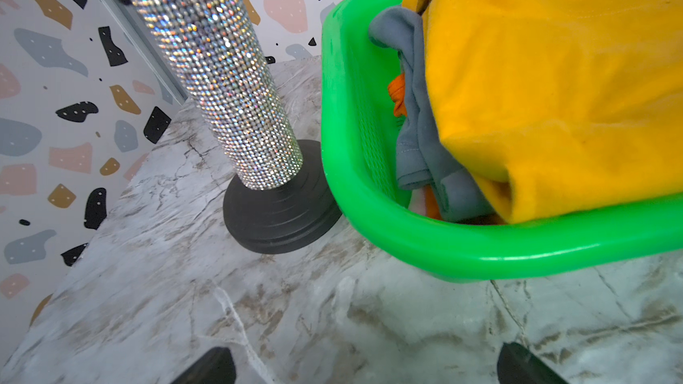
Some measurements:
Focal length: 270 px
Distance the end effector must still advance to draw even with the slate grey-blue tee near (x=420, y=137)?
A: 6 centimeters B: 11 centimeters
Answer: B
Sideways move to line up with the slate grey-blue tee near (x=420, y=137), please.
A: right 3 centimeters B: left 3 centimeters
Answer: A
